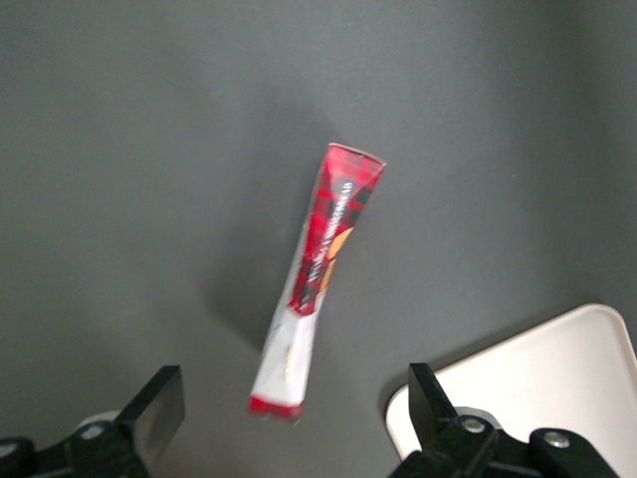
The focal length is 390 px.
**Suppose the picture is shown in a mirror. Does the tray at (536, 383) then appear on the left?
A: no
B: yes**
B

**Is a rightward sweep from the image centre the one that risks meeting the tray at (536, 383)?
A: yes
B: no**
A

